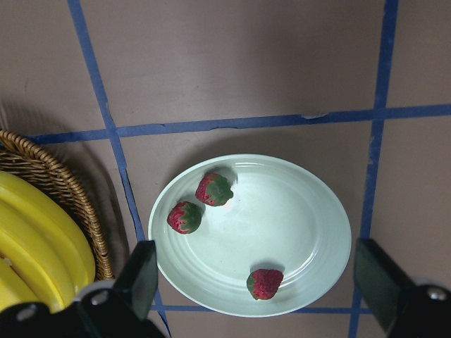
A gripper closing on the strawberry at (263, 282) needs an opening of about 3 cm.
